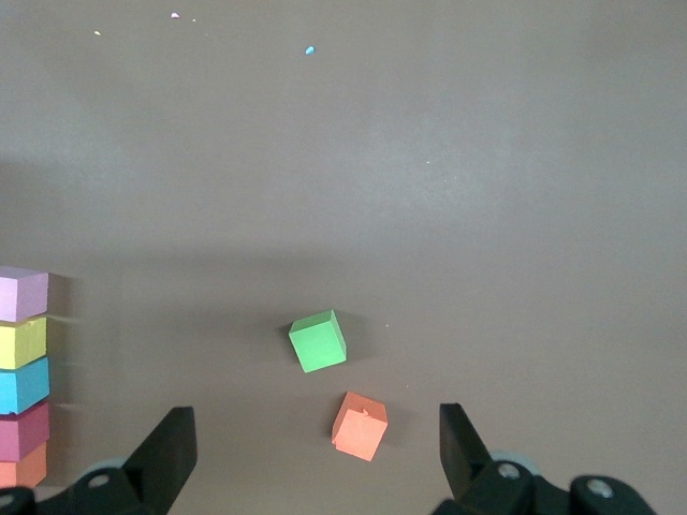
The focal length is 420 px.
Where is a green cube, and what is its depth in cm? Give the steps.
Location: (317, 340)
Opposite edges: (294, 349), (341, 334)
Size in pixels = √((341 − 294)² + (349 − 334)²) = 49 px
Real size ≈ 6.6 cm
Distance from the camera = focal length × real size / size in pixels = 420 × 6.6 / 49 = 56.6 cm
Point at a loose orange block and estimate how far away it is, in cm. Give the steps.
Location: (359, 427)
Opposite edges: (349, 454), (370, 399)
Size in pixels = √((370 − 349)² + (454 − 399)²) = 59 px
Real size ≈ 8.0 cm
Distance from the camera = focal length × real size / size in pixels = 420 × 8.0 / 59 = 56.9 cm
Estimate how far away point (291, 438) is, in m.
0.63
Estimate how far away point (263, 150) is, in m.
0.58
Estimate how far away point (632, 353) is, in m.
0.61
